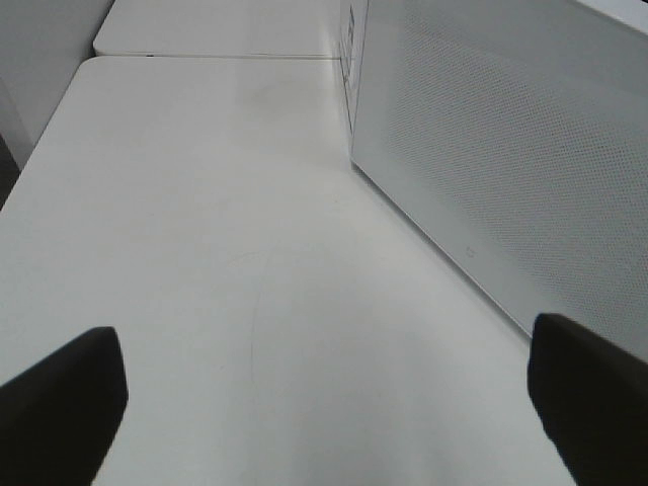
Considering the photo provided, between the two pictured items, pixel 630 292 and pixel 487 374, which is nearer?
pixel 630 292

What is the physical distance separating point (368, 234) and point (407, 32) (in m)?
0.188

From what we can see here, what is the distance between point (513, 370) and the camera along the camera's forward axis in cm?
39.7

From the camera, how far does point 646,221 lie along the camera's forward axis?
0.923 ft

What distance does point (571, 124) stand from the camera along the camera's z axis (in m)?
0.300

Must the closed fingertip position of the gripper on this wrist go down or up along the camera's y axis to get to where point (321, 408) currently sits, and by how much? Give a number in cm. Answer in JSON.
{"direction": "down", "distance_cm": 10.6}

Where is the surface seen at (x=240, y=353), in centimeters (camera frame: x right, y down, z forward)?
(-6.5, 10.5, 39.7)

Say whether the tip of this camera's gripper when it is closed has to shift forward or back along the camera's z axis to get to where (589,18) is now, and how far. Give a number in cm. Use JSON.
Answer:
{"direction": "forward", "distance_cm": 14.4}

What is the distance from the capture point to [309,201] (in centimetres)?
51.7

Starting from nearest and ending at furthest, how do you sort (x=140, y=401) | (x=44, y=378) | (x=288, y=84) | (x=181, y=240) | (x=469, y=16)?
(x=44, y=378) → (x=469, y=16) → (x=140, y=401) → (x=181, y=240) → (x=288, y=84)

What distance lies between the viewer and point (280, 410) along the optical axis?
14.48 inches

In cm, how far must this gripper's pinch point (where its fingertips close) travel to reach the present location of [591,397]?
5.7

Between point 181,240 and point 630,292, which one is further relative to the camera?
point 181,240

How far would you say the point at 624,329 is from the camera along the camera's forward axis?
0.318 metres

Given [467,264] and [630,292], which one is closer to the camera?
[630,292]

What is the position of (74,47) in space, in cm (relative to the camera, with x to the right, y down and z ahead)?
(-32.2, -22.6, 65.7)

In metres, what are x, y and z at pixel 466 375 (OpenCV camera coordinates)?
(0.112, 0.120, 0.392)

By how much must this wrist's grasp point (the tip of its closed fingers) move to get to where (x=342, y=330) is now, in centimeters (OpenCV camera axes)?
(1.7, 5.9, 29.4)

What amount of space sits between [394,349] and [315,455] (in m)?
0.103

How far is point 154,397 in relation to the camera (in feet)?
1.217

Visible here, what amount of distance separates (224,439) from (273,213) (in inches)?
8.74

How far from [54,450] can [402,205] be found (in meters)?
0.428

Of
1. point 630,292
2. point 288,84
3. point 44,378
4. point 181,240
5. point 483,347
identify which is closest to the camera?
point 44,378

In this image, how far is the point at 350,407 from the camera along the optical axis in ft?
1.217

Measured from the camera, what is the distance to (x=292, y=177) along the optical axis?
541mm

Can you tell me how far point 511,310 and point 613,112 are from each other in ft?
0.629

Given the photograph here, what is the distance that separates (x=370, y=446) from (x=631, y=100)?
0.886ft
